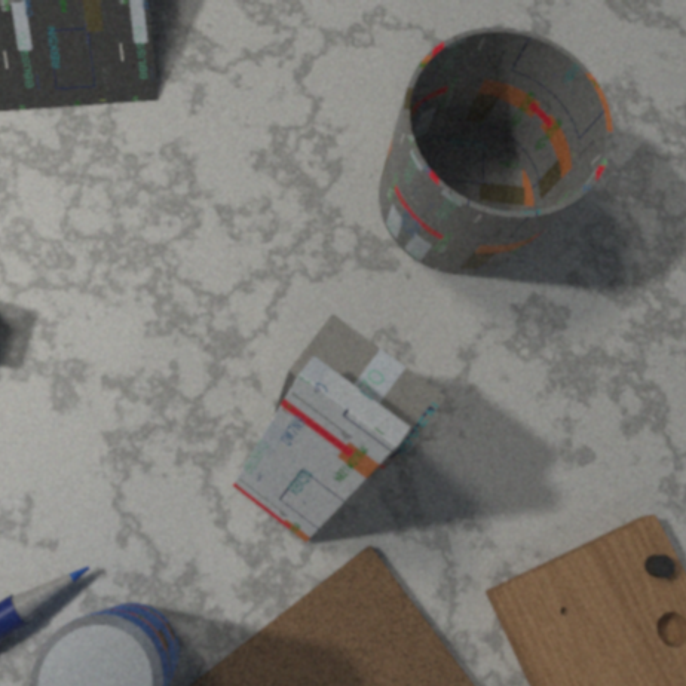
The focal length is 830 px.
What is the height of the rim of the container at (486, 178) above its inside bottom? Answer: 10 cm
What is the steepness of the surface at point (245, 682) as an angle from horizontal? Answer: 0°
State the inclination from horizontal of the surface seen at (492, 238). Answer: 87°
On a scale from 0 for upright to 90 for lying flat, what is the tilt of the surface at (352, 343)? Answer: 90°
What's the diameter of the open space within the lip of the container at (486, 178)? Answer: 11 cm
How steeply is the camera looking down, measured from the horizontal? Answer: 72°
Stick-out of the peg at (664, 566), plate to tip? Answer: 1 cm
